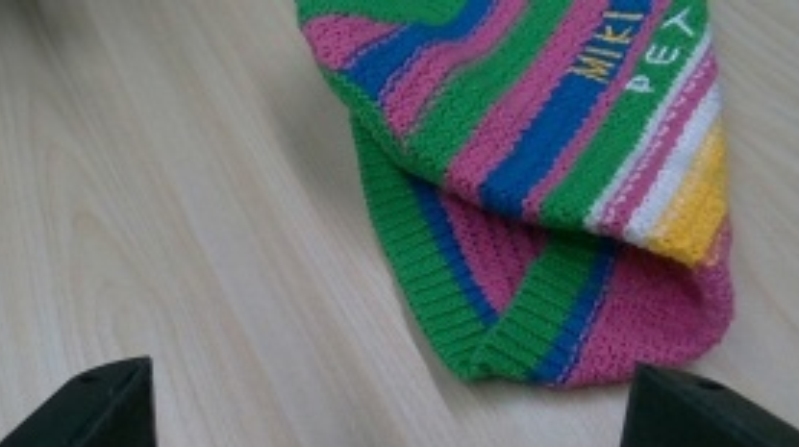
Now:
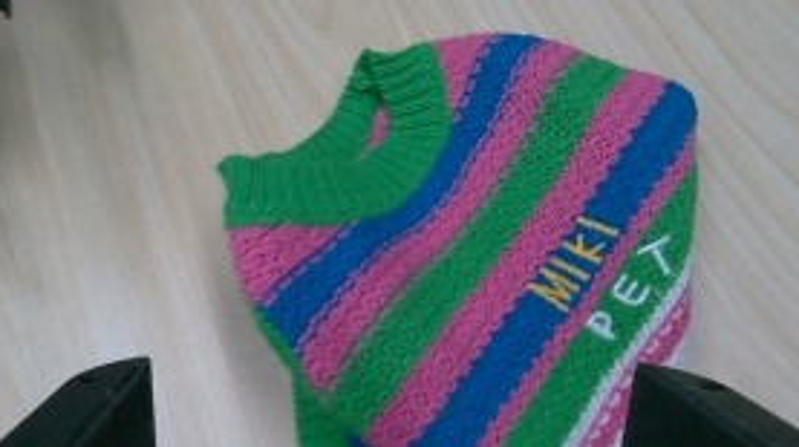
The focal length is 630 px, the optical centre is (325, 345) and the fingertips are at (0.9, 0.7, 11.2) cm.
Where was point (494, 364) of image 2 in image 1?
[549, 123]
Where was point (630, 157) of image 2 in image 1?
out of view
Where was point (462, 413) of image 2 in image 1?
[529, 154]
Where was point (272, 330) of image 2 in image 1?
[355, 88]
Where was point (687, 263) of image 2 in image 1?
[708, 28]
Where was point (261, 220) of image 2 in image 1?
[333, 10]
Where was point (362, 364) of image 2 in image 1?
[435, 116]
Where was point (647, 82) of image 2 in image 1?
out of view
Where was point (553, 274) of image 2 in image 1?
[589, 58]
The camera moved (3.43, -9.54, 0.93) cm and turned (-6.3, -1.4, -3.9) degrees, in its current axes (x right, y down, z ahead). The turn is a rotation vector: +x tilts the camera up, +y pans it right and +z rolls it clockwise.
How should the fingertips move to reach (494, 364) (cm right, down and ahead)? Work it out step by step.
In image 1: (549, 123)
Lens distortion: small
With the camera's turn undone = (549, 123) rotated by (6.3, 1.4, 3.9) degrees = (595, 57)
Parallax in y = 57 - 364 = -307 px
Pixels from centre = 57 - 345 = -288 px
Depth = (focal length * move down - pixels from centre * move ahead) / parallax = (630 * (-9.54) - (-288) * 0.93) / (-307) = (-6010.2 - (-267.84)) / (-307) = -5742.36 / (-307) = 18.7 cm
Right of the camera = (x - centre x) * depth / focal length = (494 - 325) * 18.7 / 630 = 5.0 cm
Down from the camera = (y - centre y) * depth / focal length = (364 - 345) * 18.7 / 630 = 0.6 cm
Offset = (right, down, depth) - fingertips = (5.0, 0.6, 18.7) - (0.9, 0.7, 11.2) = (4.1, -0.1, 7.5) cm
Between the fingers? no
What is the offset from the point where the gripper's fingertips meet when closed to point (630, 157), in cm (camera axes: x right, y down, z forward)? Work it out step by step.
In image 1: out of view, so can't triangulate
Estimated depth ≈ 20.1 cm
Right of the camera = (x - centre x) * depth / focal length = (630 - 325) * 20.1 / 630 = 9.7 cm
Down from the camera = (y - centre y) * depth / focal length = (157 - 345) * 20.1 / 630 = -6.0 cm
Offset = (right, down, depth) - fingertips = (9.7, -6.0, 20.1) - (0.9, 0.7, 11.2) = (8.8, -6.7, 8.9) cm
Between the fingers? no
